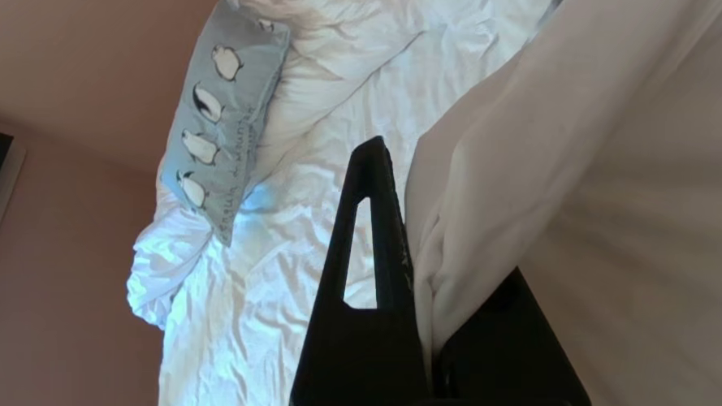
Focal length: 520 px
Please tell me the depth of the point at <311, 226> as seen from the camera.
About 1.18 m.
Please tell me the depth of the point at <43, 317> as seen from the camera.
About 2.29 m.
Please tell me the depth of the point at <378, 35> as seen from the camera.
About 1.05 m.
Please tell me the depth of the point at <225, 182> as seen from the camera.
About 1.32 m.
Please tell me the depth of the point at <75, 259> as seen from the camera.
About 2.52 m.
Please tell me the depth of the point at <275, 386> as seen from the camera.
About 1.09 m.
